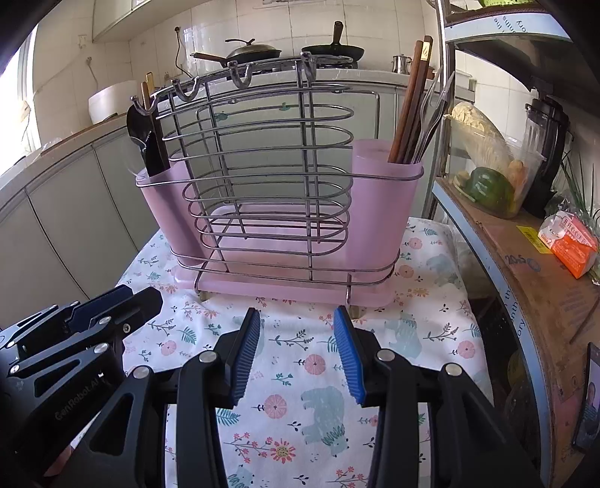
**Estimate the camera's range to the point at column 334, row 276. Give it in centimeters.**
That's 23.8 centimeters.

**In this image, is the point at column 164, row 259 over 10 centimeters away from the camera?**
yes

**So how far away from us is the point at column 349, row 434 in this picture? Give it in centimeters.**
Approximately 14.5 centimeters.

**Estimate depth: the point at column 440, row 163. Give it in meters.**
Estimated at 0.447 meters.

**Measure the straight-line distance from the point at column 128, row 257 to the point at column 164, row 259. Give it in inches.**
They're about 29.9 inches apart.

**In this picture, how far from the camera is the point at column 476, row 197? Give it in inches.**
Somewhere near 13.3 inches.

